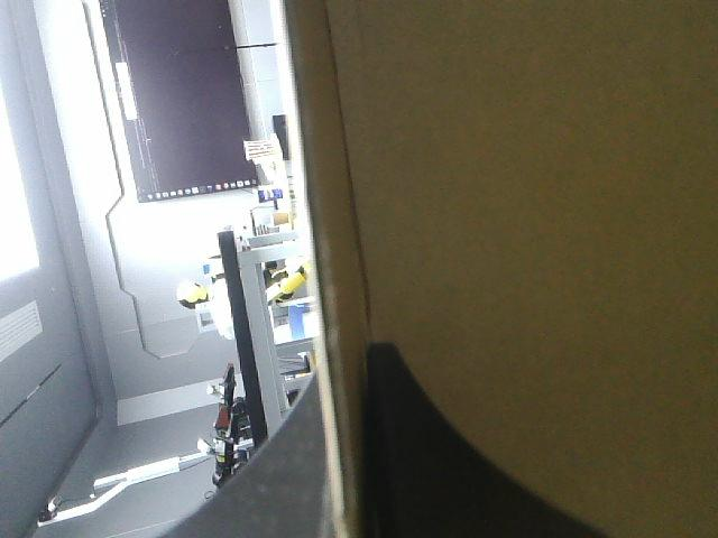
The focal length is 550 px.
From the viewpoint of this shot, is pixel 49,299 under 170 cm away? No.
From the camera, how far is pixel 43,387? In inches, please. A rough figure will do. Approximately 149 in.
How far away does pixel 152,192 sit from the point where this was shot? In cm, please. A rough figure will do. Approximately 429 cm.
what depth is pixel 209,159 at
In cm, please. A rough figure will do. Approximately 436 cm.
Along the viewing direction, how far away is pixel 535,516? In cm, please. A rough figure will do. Approximately 6 cm.
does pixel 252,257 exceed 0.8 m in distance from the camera Yes.
